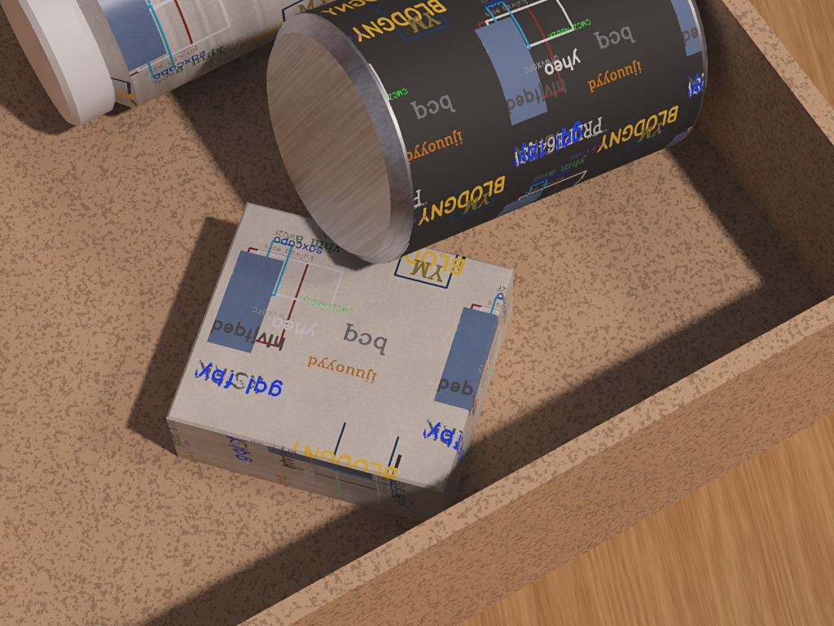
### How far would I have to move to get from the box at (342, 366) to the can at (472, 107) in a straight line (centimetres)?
About 8.6 cm.

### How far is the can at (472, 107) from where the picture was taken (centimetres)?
About 60.7 cm.

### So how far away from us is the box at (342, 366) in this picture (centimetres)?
About 63.9 cm.

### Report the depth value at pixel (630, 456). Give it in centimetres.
About 59.6 cm.

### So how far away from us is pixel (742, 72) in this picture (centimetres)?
About 65.1 cm.

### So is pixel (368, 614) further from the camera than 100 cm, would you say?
Nope.

